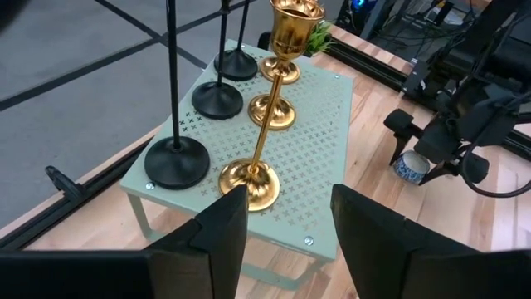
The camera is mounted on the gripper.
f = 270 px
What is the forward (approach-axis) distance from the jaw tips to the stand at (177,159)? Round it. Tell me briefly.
The approach-axis offset between the TCP and the stand at (177,159) is 16 centimetres.
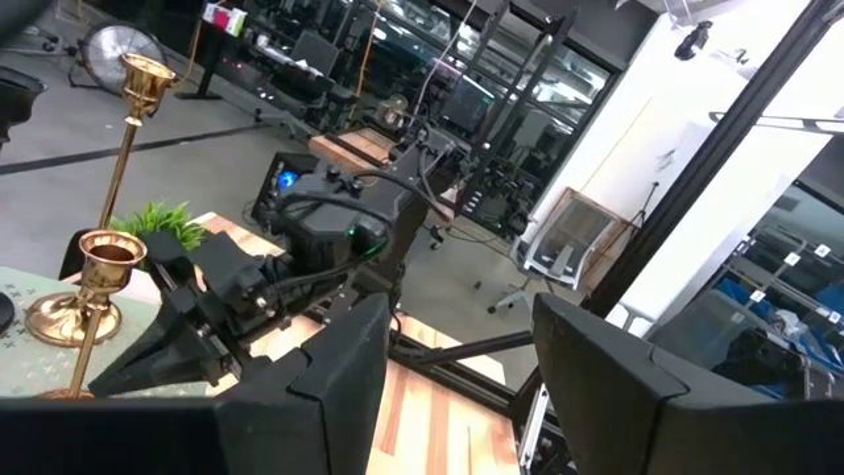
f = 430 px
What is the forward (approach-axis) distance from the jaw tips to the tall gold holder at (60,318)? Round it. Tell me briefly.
The approach-axis offset between the TCP and the tall gold holder at (60,318) is 22 centimetres.
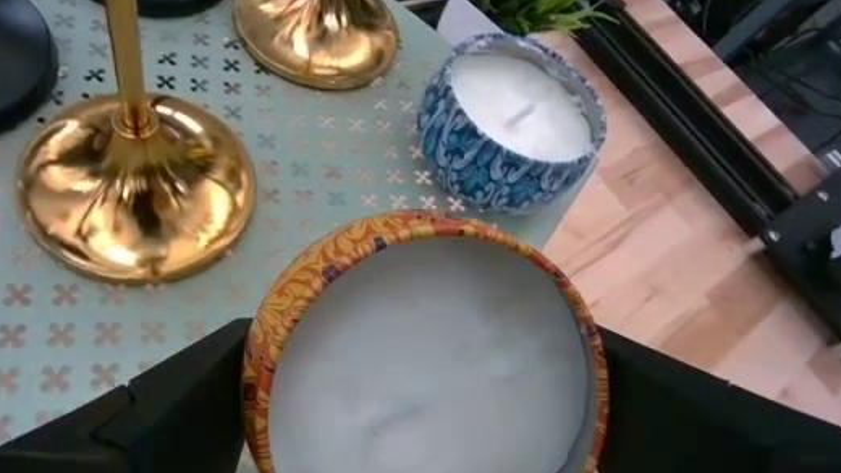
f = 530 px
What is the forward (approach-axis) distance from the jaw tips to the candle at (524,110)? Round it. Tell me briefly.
The approach-axis offset between the TCP and the candle at (524,110) is 9 centimetres.
